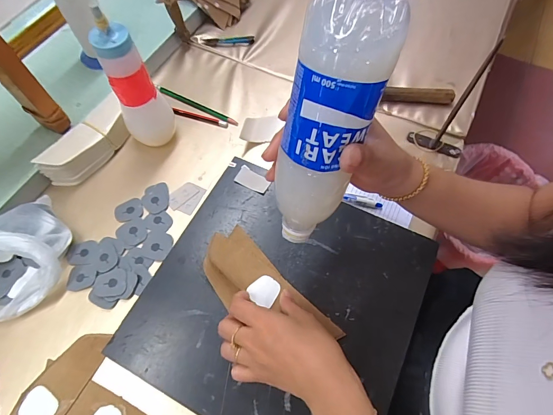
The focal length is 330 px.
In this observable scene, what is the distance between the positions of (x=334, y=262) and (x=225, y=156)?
0.232 meters

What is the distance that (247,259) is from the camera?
0.409 meters

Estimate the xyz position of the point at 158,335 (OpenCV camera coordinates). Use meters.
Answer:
(-0.135, 0.146, 0.375)

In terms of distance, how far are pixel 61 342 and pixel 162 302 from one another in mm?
129

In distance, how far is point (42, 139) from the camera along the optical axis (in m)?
0.492

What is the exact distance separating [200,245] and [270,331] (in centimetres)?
16.2

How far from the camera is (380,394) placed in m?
0.349

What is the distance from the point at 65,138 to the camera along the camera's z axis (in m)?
0.474

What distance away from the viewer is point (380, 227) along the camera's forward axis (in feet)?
1.442

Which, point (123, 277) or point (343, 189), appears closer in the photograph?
point (343, 189)

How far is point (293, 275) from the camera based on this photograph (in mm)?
409

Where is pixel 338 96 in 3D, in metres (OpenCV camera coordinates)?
(0.038, -0.068, 0.207)

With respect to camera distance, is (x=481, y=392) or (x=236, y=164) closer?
(x=481, y=392)

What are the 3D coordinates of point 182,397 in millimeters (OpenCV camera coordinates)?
(-99, 201, 346)

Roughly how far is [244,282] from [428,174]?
8.99 inches

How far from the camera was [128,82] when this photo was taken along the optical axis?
415mm

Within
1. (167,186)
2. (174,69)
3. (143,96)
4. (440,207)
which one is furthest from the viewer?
(174,69)

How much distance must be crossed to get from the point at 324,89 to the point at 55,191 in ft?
1.478

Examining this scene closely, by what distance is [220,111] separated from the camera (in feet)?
1.808

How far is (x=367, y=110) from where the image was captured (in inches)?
8.72

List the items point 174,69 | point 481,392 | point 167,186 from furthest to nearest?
point 174,69 > point 167,186 > point 481,392

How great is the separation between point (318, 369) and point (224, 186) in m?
0.271
